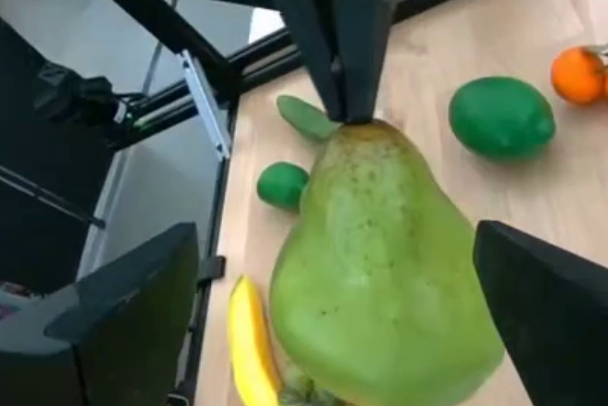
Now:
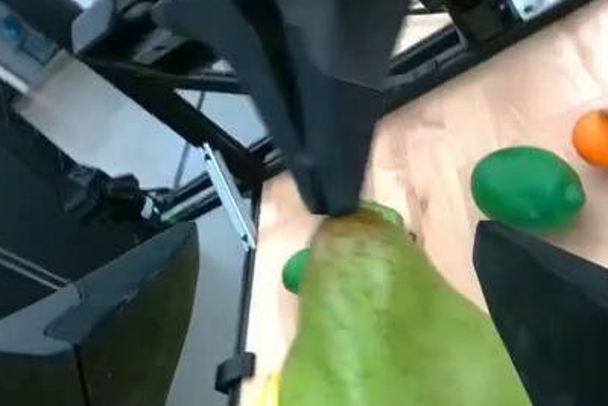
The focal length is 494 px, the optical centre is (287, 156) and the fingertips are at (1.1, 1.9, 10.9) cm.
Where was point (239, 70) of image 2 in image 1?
out of view
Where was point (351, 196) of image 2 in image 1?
[369, 106]
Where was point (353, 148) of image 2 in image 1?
[375, 59]
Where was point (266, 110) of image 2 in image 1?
[292, 14]
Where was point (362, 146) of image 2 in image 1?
[379, 59]
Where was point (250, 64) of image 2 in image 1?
out of view
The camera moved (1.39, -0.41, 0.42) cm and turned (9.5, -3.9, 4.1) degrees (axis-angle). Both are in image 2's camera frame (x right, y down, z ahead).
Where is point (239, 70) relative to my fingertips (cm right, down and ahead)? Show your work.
Same point in image 1: out of view, so can't triangulate
Depth by eye ≈ 14.8 cm
Right of the camera = (x - centre x) * depth / focal length = (239 - 287) * 14.8 / 494 = -1.4 cm
Down from the camera = (y - centre y) * depth / focal length = (70 - 156) * 14.8 / 494 = -2.6 cm
From the fingertips = (right, down, depth) - fingertips = (-1.4, -2.6, 14.8) - (1.1, 1.9, 10.9) = (-2.5, -4.5, 3.9) cm
Is that point where the fingertips would close? no
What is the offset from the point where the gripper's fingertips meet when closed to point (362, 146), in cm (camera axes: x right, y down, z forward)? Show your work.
Same point in image 1: (379, 59)
Lens distortion: small
Corrected for the turn = (379, 59) rotated by (-9.5, 3.9, -4.1) degrees = (408, 134)
Shift in x = 408 - 362 = 46 px
Pixels from centre = 408 - 287 = 121 px
Depth = (focal length * move right - pixels from centre * move ahead) / shift = (494 * 1.39 - 121 * 0.42) / 46 = (686.66 - 50.82) / 46 = 635.84 / 46 = 13.8 cm
Right of the camera = (x - centre x) * depth / focal length = (362 - 287) * 13.8 / 494 = 2.1 cm
Down from the camera = (y - centre y) * depth / focal length = (146 - 156) * 13.8 / 494 = -0.3 cm
From the fingertips = (right, down, depth) - fingertips = (2.1, -0.3, 13.8) - (1.1, 1.9, 10.9) = (1.0, -2.2, 2.9) cm
Is that point where the fingertips would close? no
